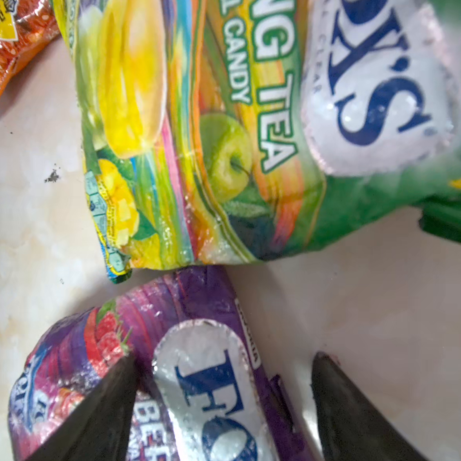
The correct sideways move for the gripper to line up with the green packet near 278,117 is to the right.
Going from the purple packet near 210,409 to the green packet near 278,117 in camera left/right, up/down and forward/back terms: 2 centimeters to the right, 8 centimeters up and 1 centimeter back.
